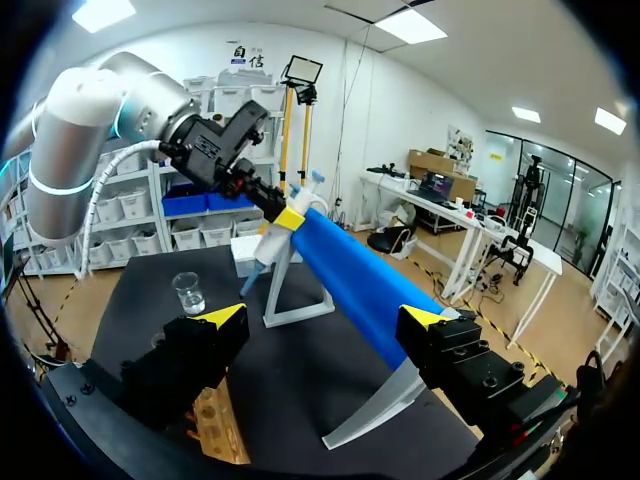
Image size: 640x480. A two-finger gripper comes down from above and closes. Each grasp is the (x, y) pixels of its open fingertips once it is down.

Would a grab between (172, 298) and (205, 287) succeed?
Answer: Yes

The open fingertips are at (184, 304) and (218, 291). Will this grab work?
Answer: No

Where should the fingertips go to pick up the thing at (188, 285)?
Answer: [[172, 295], [204, 284]]

